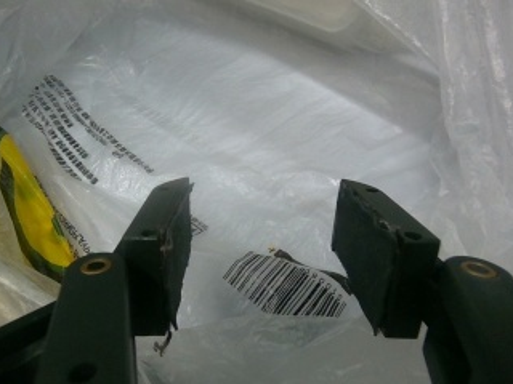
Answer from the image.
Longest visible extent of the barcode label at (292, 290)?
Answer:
4.0 cm
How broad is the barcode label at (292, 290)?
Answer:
1.7 cm
